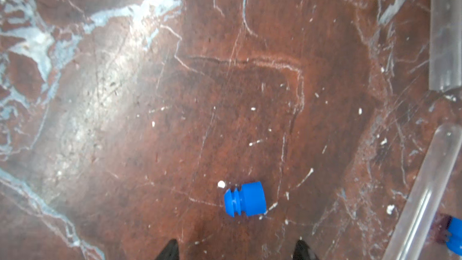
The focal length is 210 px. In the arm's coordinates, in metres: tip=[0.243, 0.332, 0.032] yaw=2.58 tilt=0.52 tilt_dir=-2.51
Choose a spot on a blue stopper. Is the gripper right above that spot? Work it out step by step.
Blue stopper: pixel (246, 200)
Spot straight below the gripper: (227, 227)
Offset right in the picture ~ 0.008 m
Offset up in the picture ~ 0.016 m
Picture right, in the arm's axes = (cos(yaw), sin(yaw)) = (cos(2.58), sin(2.58)) = (-0.846, 0.533)
Picture up, in the arm's axes = (-sin(yaw), cos(yaw)) = (-0.533, -0.846)
Move = offset right * picture right + offset up * picture up = 0.008 * (-0.846, 0.533) + 0.016 * (-0.533, -0.846) = (-0.015, -0.009) m
Target = tip + move = (0.243, 0.332) + (-0.015, -0.009) = (0.228, 0.323) m
Length of the move = sqrt((-0.015)**2 + (-0.009)**2) = 0.017 m
Lined up (within 0.02 m)? 0.017 < 0.02, so yes
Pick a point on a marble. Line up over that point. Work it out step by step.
Marble: pixel (159, 72)
Spot straight below the gripper: (227, 227)
Offset right in the picture ~ -0.038 m
Offset up in the picture ~ 0.080 m
Picture right, in the arm's axes = (cos(yaw), sin(yaw)) = (cos(2.58), sin(2.58)) = (-0.846, 0.533)
Picture up, in the arm's axes = (-sin(yaw), cos(yaw)) = (-0.533, -0.846)
Move = offset right * picture right + offset up * picture up = -0.038 * (-0.846, 0.533) + 0.080 * (-0.533, -0.846) = (-0.010, -0.088) m
Target = tip + move = (0.243, 0.332) + (-0.010, -0.088) = (0.233, 0.244) m
Length of the move = sqrt((-0.010)**2 + (-0.088)**2) = 0.089 m
Lined up before the move (within 0.02 m)? 0.089 >= 0.02, so no
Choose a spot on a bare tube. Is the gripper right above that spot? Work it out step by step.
Bare tube: pixel (404, 246)
Spot straight below the gripper: (227, 227)
Offset right in the picture ~ 0.113 m
Offset up in the picture ~ -0.015 m
Picture right, in the arm's axes = (cos(yaw), sin(yaw)) = (cos(2.58), sin(2.58)) = (-0.846, 0.533)
Picture up, in the arm's axes = (-sin(yaw), cos(yaw)) = (-0.533, -0.846)
Move = offset right * picture right + offset up * picture up = 0.113 * (-0.846, 0.533) + (-0.015) * (-0.533, -0.846) = (-0.088, 0.073) m
Target = tip + move = (0.243, 0.332) + (-0.088, 0.073) = (0.155, 0.405) m
Length of the move = sqrt((-0.088)**2 + 0.073**2) = 0.114 m
Lined up (within 0.02 m)? 0.114 >= 0.02, so no
